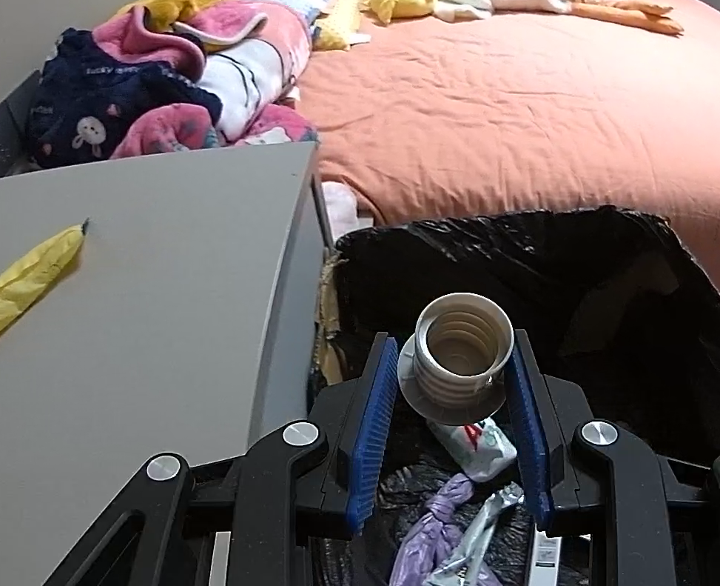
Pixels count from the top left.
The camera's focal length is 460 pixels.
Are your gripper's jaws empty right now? No, they are holding a small pale ribbed object.
Tell me if the orange cover at (562, 108) is farther away than the small white ribbed cup at (462, 360). Yes.
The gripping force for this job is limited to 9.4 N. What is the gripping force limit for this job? The gripping force limit is 9.4 N.
Guess how far the surface at (164, 492) is from the lens. Reply in plain English. Close to 6.8 centimeters.
I'd like to know the distance between the orange cover at (562, 108) and the surface at (241, 12). Reply in plain English. About 67.8 centimeters.
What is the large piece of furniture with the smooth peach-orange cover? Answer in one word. Bed
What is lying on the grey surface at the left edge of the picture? It is a long, thin piece of crumpled yellow material with a dark tip.
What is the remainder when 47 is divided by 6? The remainder is 5
